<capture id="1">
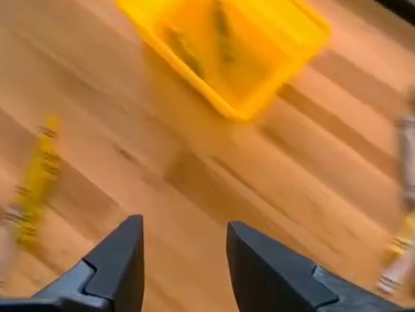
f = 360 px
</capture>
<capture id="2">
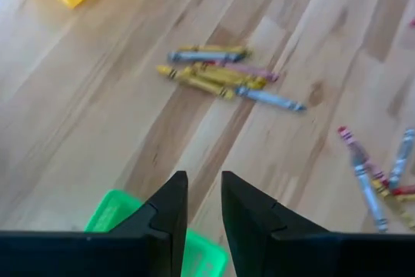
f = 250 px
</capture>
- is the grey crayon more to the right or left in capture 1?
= right
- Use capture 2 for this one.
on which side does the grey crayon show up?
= right
